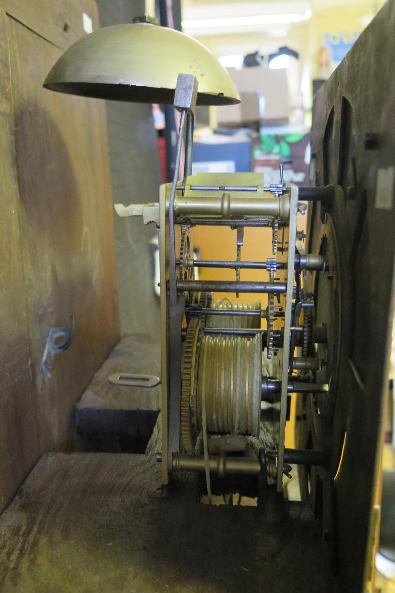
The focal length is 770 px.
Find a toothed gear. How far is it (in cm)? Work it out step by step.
Pixel: (190, 385)
Endpoints: (187, 452), (194, 318)
Apparent size = sqrt((194 - 187)^2 + (452 - 318)^2) = 134 px
True size: about 9.0 cm
Distance = focal length * true size / apparent size = 770 * 9.0 / 134 = 51.7 cm
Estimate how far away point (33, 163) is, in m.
0.588
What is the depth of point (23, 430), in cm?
56.7
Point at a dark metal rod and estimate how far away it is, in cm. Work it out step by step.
Pixel: (172, 214)
Endpoints: (170, 305), (183, 109)
Apparent size = sqrt((183 - 170)^2 + (305 - 109)^2) = 196 px
True size: about 12.9 cm
Distance = focal length * true size / apparent size = 770 * 12.9 / 196 = 50.7 cm
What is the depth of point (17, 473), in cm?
55.3
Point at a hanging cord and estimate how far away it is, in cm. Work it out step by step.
Pixel: (205, 434)
Endpoints: (204, 349), (209, 503)
Apparent size = sqrt((209 - 204)^2 + (503 - 349)^2) = 154 px
True size: about 10.3 cm
Distance = focal length * true size / apparent size = 770 * 10.3 / 154 = 51.5 cm
